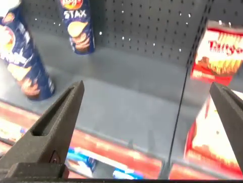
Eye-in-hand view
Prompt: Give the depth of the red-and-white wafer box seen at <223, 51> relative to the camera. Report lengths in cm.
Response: 37.8 centimetres

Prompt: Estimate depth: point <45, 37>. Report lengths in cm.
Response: 59.0 centimetres

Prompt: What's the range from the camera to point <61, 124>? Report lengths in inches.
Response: 3.5 inches

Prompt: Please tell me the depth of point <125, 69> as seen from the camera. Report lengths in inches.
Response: 18.7 inches

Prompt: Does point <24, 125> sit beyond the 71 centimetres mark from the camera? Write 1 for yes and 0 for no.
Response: 0

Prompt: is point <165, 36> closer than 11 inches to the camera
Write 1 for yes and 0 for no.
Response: 0

